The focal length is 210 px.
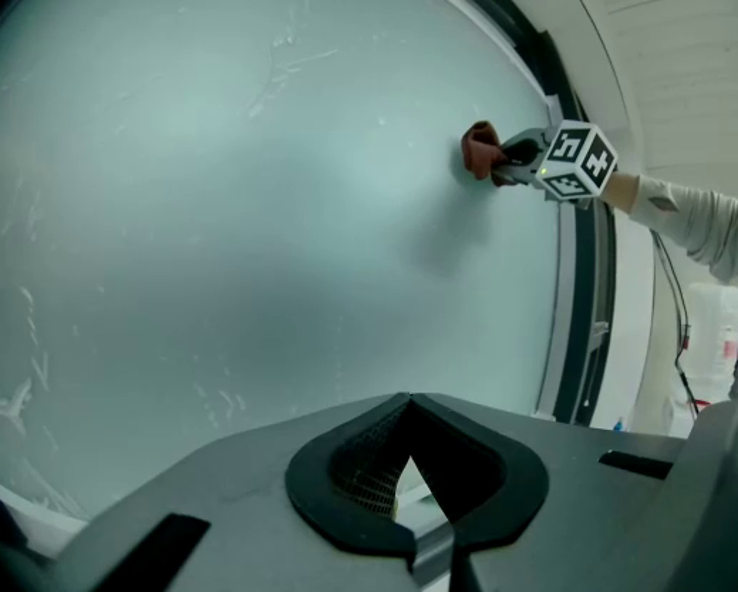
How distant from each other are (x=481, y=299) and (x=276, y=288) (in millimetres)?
312

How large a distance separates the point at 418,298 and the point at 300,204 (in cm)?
18.1

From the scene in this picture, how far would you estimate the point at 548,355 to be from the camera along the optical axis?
0.524 metres

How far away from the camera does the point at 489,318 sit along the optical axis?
13.93 inches

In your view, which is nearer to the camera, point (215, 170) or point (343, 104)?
point (215, 170)

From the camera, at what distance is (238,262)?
0.616 ft

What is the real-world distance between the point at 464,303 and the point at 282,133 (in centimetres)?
33.2

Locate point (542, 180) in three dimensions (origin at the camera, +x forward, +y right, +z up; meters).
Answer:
(0.203, 0.222, 0.154)

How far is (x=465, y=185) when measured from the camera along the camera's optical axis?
0.991 feet

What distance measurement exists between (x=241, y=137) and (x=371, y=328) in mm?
248

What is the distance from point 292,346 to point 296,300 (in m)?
0.047

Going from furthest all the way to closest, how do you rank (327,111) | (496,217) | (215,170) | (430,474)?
(496,217), (327,111), (215,170), (430,474)

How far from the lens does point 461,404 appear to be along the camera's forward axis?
9.1 cm

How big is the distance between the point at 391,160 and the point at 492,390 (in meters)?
0.463

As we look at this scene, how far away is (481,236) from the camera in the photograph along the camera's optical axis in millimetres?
326

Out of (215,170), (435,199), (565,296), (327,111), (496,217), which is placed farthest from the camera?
(565,296)

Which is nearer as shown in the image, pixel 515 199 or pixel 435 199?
pixel 435 199

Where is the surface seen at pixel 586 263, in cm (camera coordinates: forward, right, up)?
(44.1, 63.8, 9.3)

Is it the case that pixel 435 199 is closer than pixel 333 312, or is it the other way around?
pixel 333 312

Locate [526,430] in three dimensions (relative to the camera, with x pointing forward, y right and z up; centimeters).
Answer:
(5.6, 5.4, -4.9)

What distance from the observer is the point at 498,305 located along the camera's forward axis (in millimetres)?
363

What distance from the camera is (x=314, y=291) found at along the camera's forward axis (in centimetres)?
22.1

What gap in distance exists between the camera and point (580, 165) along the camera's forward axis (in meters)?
0.144
